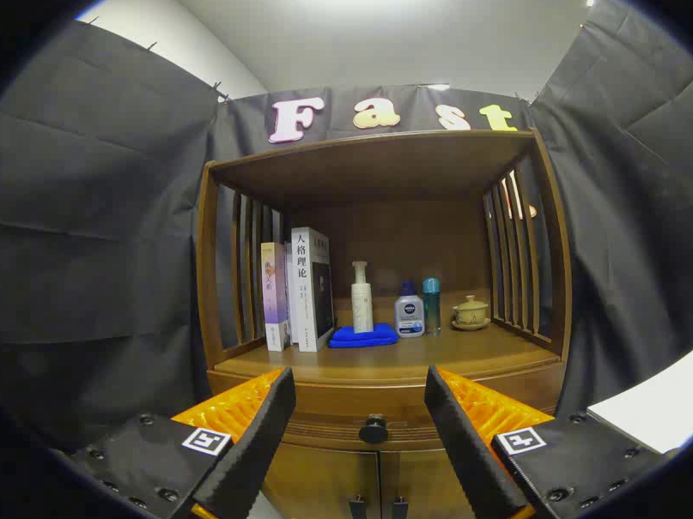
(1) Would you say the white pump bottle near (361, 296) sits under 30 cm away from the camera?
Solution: no
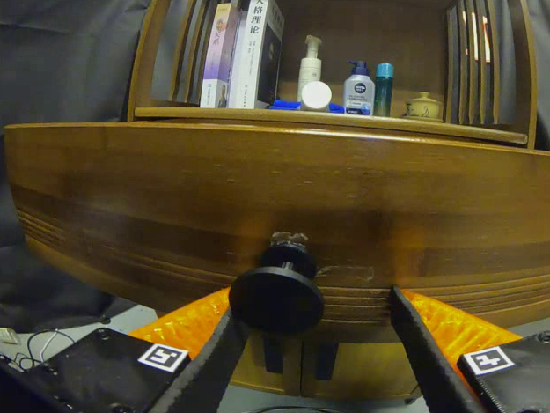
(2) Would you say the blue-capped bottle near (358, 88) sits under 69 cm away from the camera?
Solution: yes
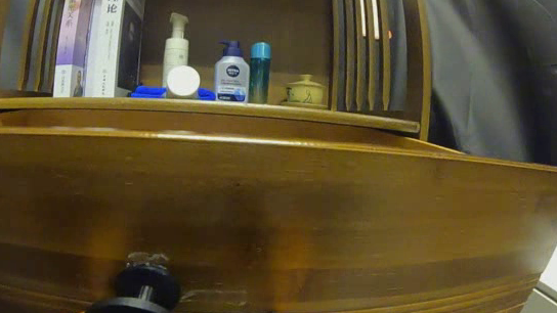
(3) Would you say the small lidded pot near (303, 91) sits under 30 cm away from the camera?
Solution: no
